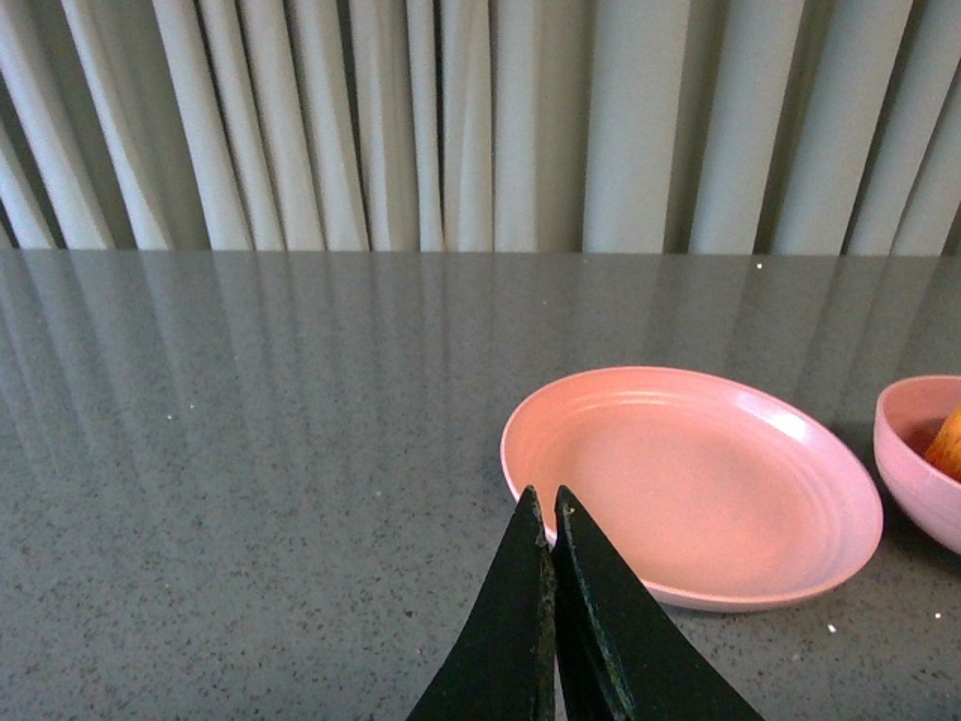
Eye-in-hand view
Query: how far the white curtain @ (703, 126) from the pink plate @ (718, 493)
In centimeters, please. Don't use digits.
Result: forty-nine centimetres
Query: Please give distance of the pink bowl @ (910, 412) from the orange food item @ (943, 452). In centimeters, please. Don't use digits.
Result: three centimetres
